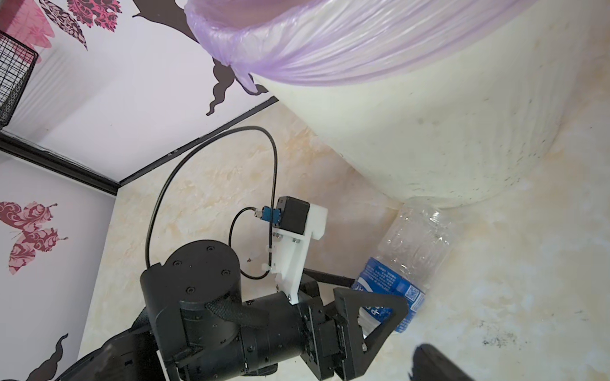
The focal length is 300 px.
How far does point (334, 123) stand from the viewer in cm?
21.8

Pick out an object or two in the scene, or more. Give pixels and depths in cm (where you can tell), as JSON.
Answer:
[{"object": "round black motor cap", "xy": [206, 266], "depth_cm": 21.8}, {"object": "blue connector", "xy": [270, 214]}, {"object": "thin black cable", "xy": [166, 187]}]

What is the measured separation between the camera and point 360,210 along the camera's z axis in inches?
16.55

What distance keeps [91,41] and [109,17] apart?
66 mm

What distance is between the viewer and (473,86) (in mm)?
183

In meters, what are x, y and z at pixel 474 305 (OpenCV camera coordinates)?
(0.165, 0.108, 0.322)

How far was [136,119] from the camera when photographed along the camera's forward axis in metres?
0.672

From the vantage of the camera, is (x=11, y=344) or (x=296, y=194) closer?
(x=296, y=194)

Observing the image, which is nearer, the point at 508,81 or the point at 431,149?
the point at 508,81

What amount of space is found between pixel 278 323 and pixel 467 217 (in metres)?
0.234

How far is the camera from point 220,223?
55.5 cm

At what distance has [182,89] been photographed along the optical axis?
61.5cm

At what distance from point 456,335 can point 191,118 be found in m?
0.632

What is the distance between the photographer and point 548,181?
1.088 ft

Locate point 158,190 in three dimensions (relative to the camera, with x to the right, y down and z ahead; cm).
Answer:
(-37.4, -0.1, 71.6)

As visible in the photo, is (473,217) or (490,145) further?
(473,217)

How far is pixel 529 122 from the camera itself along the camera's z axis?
0.809 feet

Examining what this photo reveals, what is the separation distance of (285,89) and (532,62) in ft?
0.461
